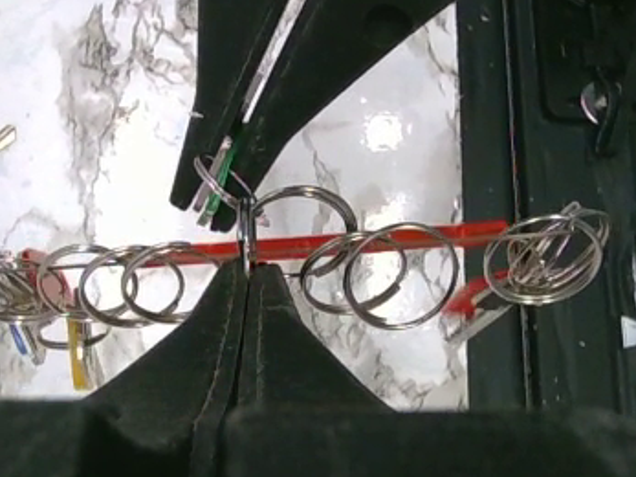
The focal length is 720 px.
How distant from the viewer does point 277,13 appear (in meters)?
0.122

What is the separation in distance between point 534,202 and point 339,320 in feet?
0.423

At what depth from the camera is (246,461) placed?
1.31 inches

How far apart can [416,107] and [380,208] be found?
0.210 ft

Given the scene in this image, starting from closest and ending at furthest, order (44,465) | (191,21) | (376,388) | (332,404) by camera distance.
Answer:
(44,465), (332,404), (376,388), (191,21)

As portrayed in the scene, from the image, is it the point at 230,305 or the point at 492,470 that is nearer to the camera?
the point at 492,470

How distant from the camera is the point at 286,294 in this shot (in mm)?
125

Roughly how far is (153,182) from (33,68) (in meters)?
0.092

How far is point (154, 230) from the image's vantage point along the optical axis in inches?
14.42

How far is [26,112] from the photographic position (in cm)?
37.0

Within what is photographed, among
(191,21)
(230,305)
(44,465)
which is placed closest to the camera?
(44,465)

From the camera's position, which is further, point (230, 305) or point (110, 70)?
point (110, 70)

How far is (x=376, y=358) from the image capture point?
1.211 ft

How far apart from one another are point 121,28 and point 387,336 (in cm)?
22.1

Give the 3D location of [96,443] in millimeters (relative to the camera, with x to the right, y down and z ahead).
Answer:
(-12, 11, 39)

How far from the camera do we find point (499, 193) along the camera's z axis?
0.403 m

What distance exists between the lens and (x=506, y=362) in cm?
38.2

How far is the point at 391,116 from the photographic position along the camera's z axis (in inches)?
15.76

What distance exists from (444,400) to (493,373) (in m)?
0.031

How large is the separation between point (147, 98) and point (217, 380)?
319 mm

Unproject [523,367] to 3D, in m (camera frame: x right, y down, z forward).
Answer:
(0.106, 0.067, 0.384)

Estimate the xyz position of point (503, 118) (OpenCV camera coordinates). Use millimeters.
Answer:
(106, -69, 415)
